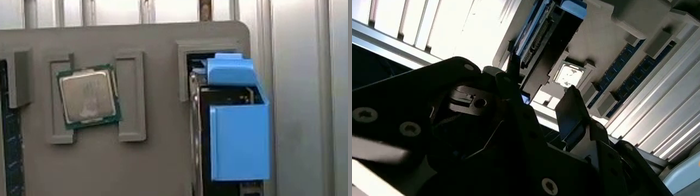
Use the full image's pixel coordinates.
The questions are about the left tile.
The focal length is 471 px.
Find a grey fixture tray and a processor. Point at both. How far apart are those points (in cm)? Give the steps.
Grey fixture tray: at (162, 52), depth ≈ 31.3 cm
Processor: at (87, 96), depth ≈ 30.1 cm
Gap in the image plane ≈ 5.5 cm
Depth gap = 31.3 - 30.1 = 1.2 cm
Straight-line distance = √(gap in the image plane² + depth gap²) = √(5.5² + 1.2²) = 5.6 cm
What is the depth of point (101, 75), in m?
0.301
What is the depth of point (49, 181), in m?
0.315
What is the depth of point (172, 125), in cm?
31.3
